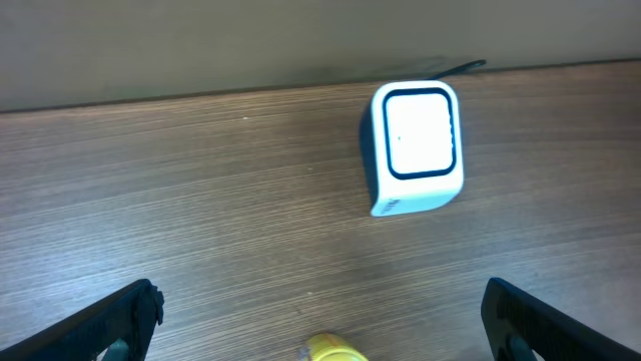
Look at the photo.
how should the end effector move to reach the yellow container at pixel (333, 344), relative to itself right 10mm, down 165mm, forward 109mm
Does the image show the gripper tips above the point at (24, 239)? no
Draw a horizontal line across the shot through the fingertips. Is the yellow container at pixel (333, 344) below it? yes
